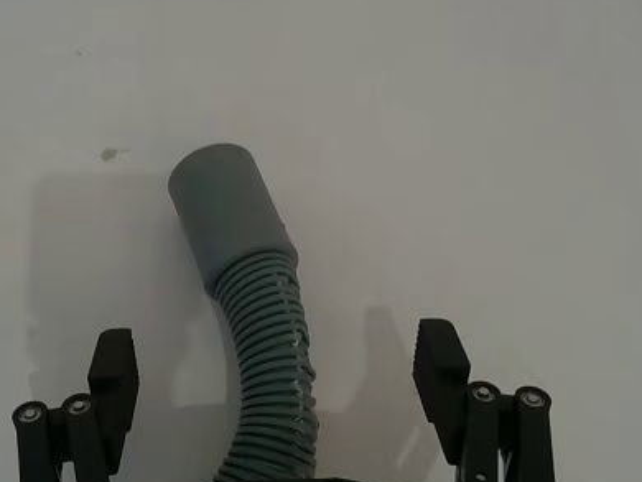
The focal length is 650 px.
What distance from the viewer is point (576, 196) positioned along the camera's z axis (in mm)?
204

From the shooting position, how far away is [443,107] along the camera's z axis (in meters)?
0.210

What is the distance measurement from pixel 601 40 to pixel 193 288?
6.65 inches

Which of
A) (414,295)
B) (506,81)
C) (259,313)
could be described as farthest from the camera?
(506,81)

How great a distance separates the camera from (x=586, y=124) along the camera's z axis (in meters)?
0.218

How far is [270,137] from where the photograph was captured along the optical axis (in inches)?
7.61

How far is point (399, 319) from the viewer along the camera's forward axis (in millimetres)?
174

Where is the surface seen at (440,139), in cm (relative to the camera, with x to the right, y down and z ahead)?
(3.6, -3.1, 20.4)

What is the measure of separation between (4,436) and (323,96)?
13.2cm

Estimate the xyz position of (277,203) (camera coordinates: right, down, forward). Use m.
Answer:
(-0.013, -0.011, 0.183)

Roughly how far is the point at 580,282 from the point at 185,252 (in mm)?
111

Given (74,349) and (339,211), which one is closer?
(74,349)

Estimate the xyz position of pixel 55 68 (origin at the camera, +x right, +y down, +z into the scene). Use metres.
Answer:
(-0.081, -0.053, 0.191)

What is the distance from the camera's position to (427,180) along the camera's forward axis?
196mm

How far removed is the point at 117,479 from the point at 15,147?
0.097 metres

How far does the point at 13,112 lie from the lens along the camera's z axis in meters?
0.181

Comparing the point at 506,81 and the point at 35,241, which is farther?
the point at 506,81

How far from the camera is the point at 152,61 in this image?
0.199 meters

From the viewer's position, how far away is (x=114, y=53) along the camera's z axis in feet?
0.648

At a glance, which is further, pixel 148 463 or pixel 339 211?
pixel 339 211

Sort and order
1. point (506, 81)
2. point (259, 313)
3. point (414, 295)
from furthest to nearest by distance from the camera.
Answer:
point (506, 81), point (414, 295), point (259, 313)

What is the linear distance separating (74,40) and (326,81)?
0.080 meters
